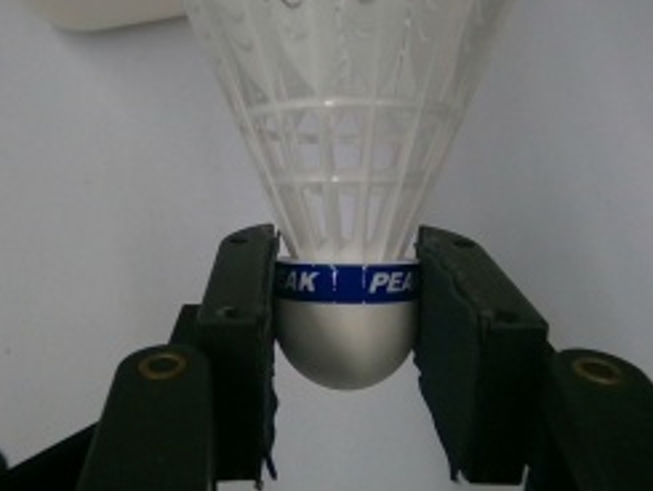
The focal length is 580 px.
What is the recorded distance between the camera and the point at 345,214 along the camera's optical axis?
7.8cm

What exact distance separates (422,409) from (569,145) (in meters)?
0.123

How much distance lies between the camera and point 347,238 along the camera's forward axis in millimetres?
79

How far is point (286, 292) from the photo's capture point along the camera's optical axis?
8.2 centimetres

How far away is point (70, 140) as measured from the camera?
236 mm

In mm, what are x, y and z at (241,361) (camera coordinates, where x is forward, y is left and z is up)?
(68, 10, -14)

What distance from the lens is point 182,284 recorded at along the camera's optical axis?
0.225m

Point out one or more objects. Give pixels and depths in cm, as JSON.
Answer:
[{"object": "white plastic shuttlecock", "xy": [350, 110], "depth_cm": 7.0}]

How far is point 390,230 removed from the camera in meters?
0.079

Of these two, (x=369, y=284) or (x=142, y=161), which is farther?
(x=142, y=161)

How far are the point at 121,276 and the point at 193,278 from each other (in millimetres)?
29

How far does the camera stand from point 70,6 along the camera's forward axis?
0.714 ft

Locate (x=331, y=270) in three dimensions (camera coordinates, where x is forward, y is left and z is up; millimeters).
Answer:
(80, -1, -3)

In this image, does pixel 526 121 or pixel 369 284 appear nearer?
pixel 369 284

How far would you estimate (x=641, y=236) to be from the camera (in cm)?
23.7

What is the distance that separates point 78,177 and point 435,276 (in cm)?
19.3

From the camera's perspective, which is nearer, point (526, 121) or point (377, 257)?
point (377, 257)

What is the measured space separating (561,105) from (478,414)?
0.208 metres
